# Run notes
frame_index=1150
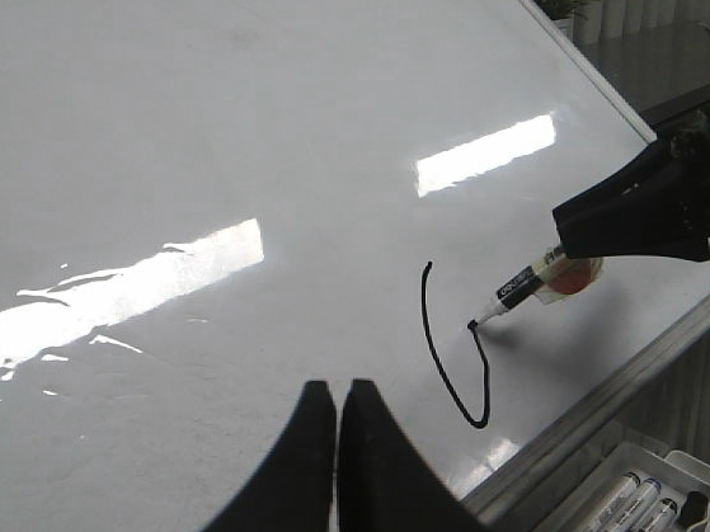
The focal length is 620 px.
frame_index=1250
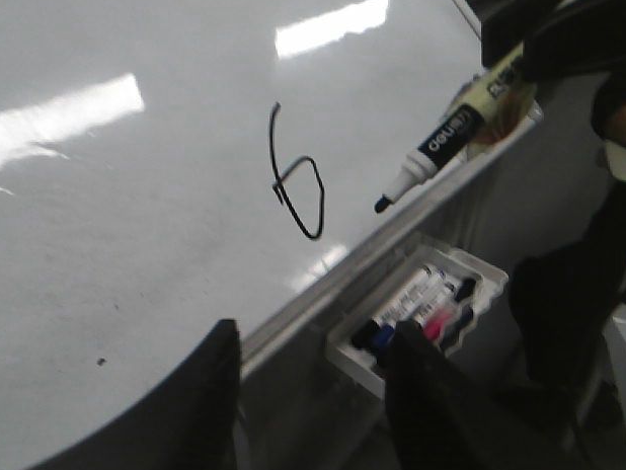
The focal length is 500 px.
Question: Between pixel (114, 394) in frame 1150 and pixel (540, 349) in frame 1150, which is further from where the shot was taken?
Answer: pixel (540, 349) in frame 1150

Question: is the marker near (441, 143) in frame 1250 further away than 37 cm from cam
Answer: no

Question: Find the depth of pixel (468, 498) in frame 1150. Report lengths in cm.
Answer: about 34.2 cm

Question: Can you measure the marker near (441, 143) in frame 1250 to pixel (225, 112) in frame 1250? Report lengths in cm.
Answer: about 18.4 cm

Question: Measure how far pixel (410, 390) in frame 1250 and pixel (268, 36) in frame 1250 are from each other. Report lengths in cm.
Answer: about 33.6 cm

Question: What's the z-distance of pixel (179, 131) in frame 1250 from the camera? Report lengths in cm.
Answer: about 31.5 cm

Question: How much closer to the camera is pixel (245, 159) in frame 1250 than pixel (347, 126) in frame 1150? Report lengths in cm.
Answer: 10.2 cm

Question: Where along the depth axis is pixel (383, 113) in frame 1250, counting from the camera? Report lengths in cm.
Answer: about 42.5 cm

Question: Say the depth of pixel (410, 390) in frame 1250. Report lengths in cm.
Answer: about 9.6 cm

